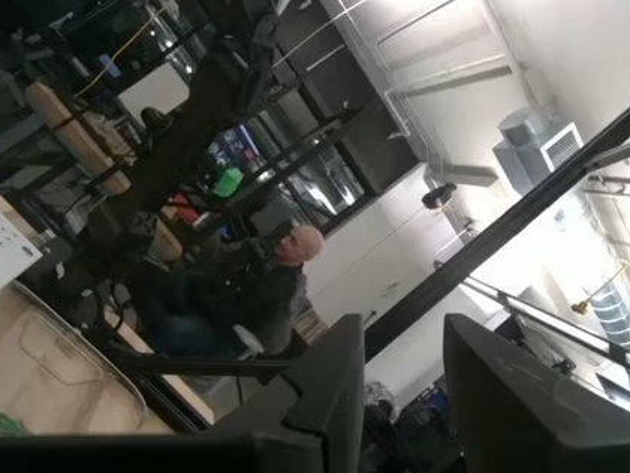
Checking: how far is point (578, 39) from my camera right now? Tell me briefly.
That's 7.5 ft.

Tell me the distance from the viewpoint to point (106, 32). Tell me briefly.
Depth: 14.3 ft.

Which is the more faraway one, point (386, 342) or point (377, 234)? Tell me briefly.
The more distant is point (377, 234).

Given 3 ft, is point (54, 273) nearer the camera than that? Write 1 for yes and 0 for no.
1

